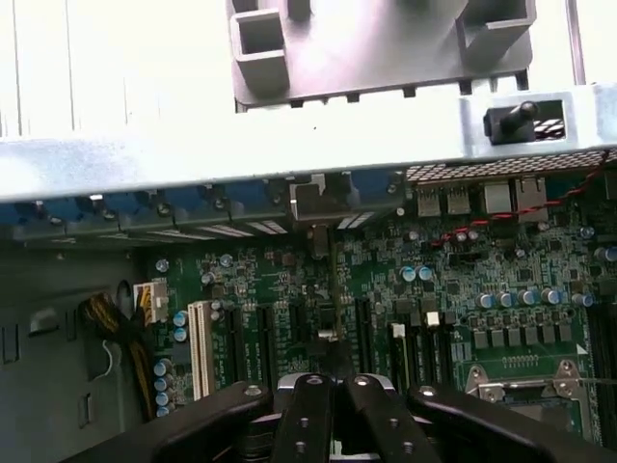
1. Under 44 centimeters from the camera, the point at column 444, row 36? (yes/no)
Yes
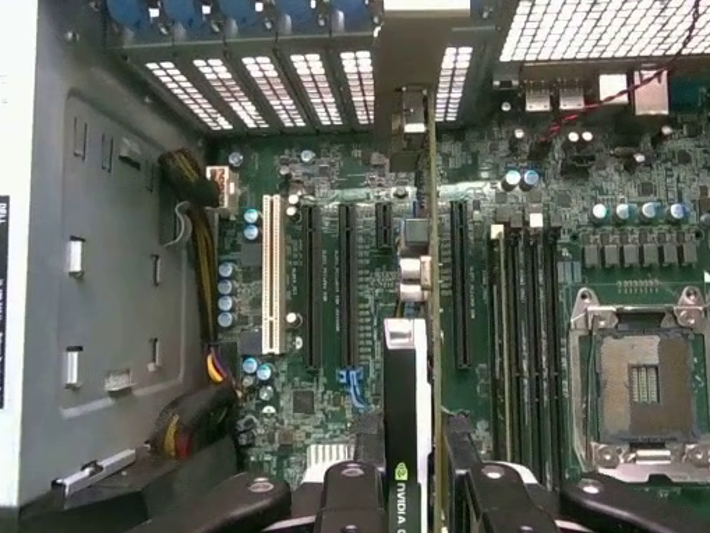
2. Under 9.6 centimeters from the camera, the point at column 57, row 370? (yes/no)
No
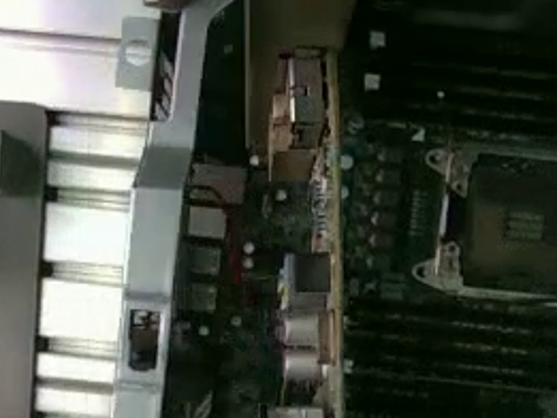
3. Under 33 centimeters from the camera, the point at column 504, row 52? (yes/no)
No
